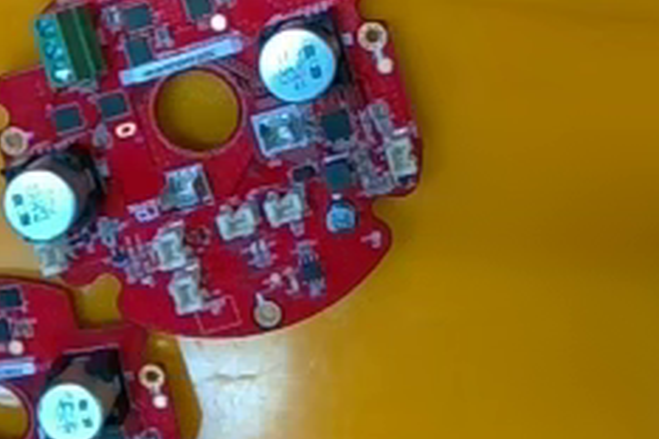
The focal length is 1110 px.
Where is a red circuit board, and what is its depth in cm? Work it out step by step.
Location: (266, 226)
Edge pixels: (1, 150), (418, 150)
Apparent span = 418 − 1 = 417 px
Physical span ≈ 9.5 cm
Depth = focal length × physical span / apparent span = 1110 × 9.5 / 417 = 25.3 cm
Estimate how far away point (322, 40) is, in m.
0.227
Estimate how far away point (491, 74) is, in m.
0.252
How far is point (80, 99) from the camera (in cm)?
24.6
